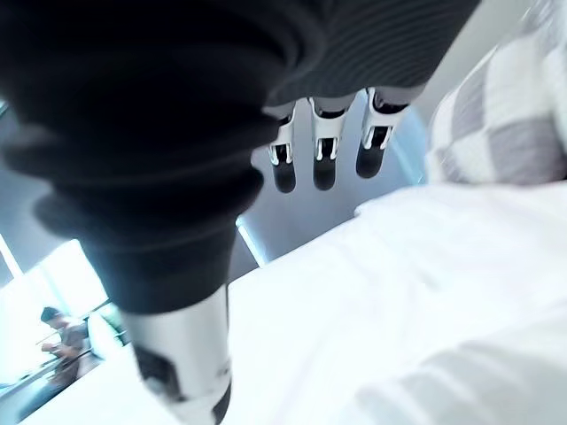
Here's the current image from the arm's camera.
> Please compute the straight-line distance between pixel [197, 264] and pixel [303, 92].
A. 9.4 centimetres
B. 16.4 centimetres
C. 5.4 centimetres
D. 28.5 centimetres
C
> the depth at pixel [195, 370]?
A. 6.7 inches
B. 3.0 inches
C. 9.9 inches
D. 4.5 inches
B
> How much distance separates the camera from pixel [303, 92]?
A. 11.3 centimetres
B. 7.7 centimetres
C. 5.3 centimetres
B
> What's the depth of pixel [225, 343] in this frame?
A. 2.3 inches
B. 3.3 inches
B
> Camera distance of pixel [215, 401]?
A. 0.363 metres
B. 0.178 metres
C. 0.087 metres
C
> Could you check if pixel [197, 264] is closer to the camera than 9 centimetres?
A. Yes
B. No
A
